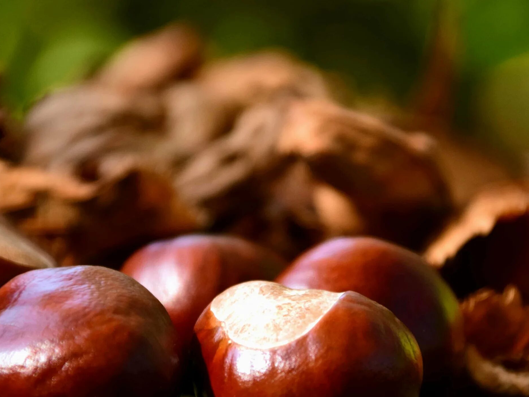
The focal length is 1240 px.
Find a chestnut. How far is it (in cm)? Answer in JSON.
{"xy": [304, 369], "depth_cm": 16.4}
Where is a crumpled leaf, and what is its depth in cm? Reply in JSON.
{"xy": [334, 162], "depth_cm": 25.2}
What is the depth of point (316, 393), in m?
0.163
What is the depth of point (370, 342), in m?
0.166
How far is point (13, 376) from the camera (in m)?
0.162
